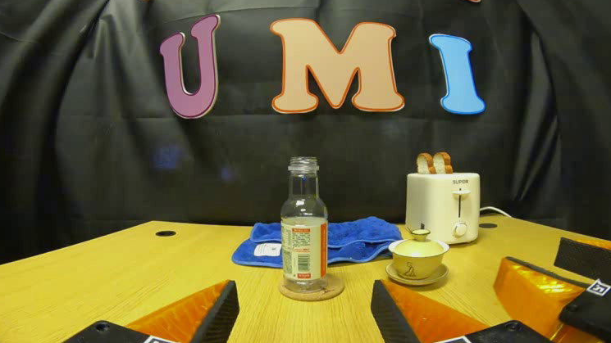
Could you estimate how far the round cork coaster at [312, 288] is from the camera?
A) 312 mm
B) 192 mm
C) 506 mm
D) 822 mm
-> A
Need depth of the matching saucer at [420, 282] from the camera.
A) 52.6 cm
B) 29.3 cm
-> B
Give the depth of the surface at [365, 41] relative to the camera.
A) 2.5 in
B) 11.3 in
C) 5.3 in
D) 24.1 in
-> D
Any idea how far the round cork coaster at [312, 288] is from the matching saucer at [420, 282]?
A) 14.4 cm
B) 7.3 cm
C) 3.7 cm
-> A
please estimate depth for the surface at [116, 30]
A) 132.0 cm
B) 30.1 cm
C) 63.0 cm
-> C
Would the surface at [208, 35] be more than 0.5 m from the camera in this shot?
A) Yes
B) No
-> A
